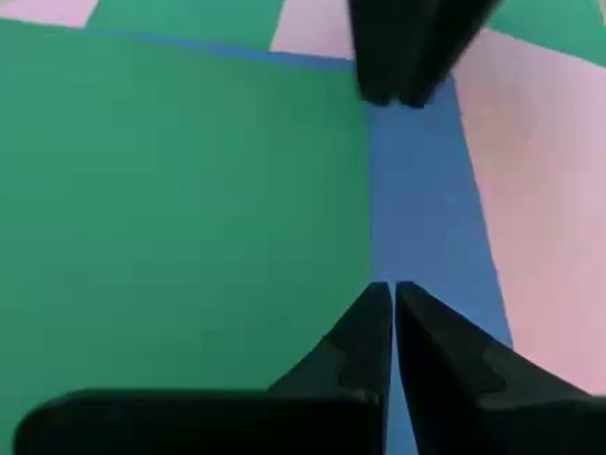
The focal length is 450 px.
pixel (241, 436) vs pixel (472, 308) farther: pixel (472, 308)
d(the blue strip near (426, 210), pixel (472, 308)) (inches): 1.6
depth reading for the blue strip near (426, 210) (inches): 6.8
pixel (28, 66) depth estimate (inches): 6.6
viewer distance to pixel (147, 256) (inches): 5.7
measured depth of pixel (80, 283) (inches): 5.5
